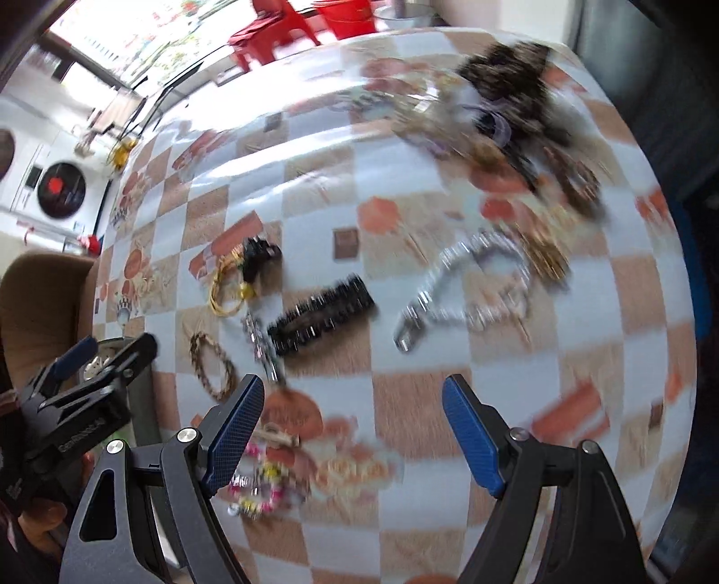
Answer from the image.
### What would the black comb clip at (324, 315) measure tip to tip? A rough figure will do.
8 centimeters

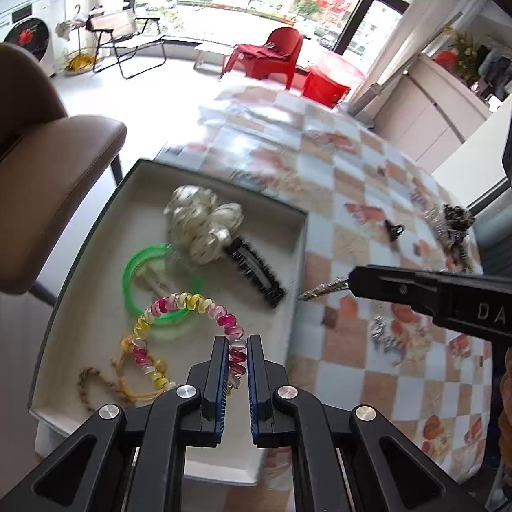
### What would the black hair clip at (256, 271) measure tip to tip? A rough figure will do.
8 centimeters

